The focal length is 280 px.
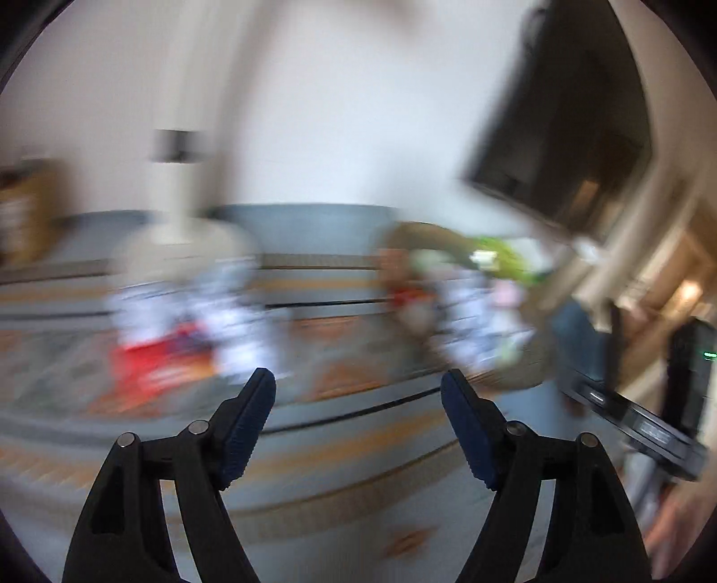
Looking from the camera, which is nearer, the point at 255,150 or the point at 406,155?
the point at 255,150

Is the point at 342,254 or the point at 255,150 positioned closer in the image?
the point at 255,150

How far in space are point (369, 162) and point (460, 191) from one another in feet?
0.667

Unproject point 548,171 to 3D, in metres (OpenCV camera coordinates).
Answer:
(0.341, -0.226, 0.361)

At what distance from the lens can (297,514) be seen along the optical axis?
5.89 inches

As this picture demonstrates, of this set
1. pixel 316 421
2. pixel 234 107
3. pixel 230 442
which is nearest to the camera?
pixel 230 442

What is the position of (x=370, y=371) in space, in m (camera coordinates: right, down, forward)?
(0.015, 0.070, 0.264)

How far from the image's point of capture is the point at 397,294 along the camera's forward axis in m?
0.291

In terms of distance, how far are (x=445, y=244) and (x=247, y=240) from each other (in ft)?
0.908

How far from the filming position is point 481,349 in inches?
10.40

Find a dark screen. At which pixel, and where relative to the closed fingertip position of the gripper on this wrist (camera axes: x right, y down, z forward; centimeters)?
[564,130], offset (35.3, -32.0, 16.6)

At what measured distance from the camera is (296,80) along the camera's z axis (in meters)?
0.251

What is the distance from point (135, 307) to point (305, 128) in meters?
0.290

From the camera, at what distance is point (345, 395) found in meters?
0.236

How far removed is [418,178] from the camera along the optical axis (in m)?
0.427

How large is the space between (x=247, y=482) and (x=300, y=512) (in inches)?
1.70

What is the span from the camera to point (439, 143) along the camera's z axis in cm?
38.3

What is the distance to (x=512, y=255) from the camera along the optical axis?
49.2 centimetres

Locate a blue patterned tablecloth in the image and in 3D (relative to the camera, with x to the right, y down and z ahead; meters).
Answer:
(340, 453), at (-0.012, 0.123, 0.196)
